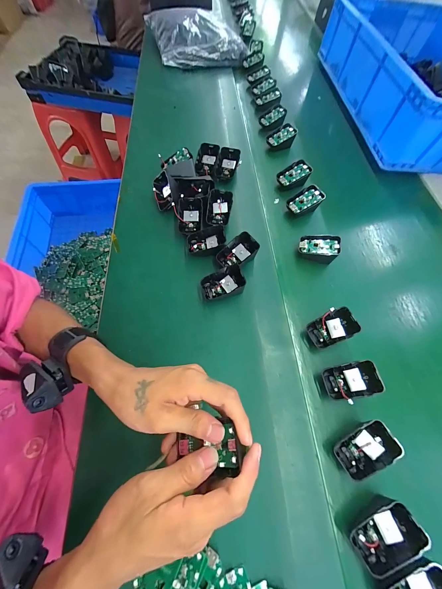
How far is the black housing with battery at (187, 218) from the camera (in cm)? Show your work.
Opposite edges: (187, 197), (187, 235)
Actual size ~ 6.8 cm
Size in the image = 235 - 197 = 38 px
Focal length ~ 230 px
Distance from the camera = focal length * actual size / size in the image = 230 * 6.8 / 38 = 41.2 cm
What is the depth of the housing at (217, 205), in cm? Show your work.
Opposite edges: (218, 189), (213, 225)
Actual size ~ 6.9 cm
Size in the image = sqrt((218 - 213)**2 + (225 - 189)**2) = 36 px
Distance from the camera = focal length * actual size / size in the image = 230 * 6.9 / 36 = 44.1 cm
